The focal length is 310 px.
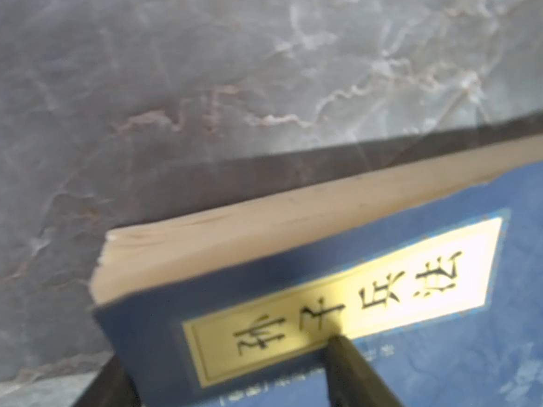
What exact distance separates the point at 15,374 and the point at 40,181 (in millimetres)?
62

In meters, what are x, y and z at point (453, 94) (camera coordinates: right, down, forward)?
(0.050, -0.029, 0.093)

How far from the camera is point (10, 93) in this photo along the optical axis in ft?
0.20

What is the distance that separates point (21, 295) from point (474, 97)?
138 millimetres

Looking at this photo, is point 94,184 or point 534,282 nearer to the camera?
point 94,184

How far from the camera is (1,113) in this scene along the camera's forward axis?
2.45 inches

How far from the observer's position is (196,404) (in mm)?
86

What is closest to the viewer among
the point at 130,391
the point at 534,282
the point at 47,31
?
the point at 47,31

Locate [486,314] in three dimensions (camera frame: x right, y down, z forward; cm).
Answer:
(6.0, 2.9, 10.1)

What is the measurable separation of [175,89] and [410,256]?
69 mm

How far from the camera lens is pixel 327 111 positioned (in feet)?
0.28

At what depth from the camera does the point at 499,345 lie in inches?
4.33

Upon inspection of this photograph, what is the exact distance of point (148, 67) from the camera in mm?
68

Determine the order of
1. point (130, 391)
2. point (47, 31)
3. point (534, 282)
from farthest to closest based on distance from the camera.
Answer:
point (534, 282), point (130, 391), point (47, 31)

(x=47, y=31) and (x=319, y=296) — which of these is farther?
(x=319, y=296)

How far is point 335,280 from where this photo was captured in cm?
8.0

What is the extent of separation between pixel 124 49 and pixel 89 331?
0.08 m

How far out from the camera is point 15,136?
0.07m

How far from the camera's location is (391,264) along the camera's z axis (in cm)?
8.3

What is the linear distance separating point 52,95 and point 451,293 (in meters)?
0.11

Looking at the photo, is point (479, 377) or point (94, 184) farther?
point (479, 377)

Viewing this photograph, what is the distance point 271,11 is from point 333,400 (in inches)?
3.87

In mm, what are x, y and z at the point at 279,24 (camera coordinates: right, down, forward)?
(2, -40, 73)
